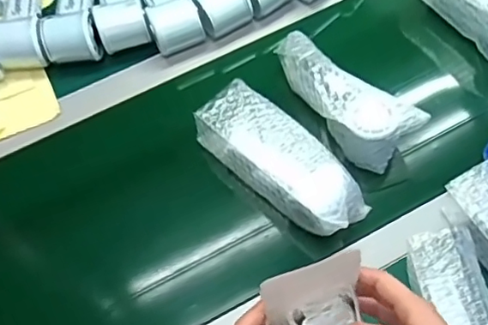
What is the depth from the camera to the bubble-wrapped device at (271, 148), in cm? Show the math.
Edge pixels: (210, 99), (353, 223)
Actual span across the line of sight ≈ 20.9 cm
Apparent span = sqrt((353 - 210)^2 + (223 - 99)^2) = 189 px
Focal length ≈ 560 px
Depth = focal length * actual span / apparent span = 560 * 20.9 / 189 = 61.9 cm
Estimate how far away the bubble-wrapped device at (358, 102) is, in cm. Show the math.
Edge pixels: (279, 43), (416, 130)
Actual span across the line of sight ≈ 18.8 cm
Apparent span = sqrt((416 - 279)^2 + (130 - 43)^2) = 162 px
Depth = focal length * actual span / apparent span = 560 * 18.8 / 162 = 65.0 cm
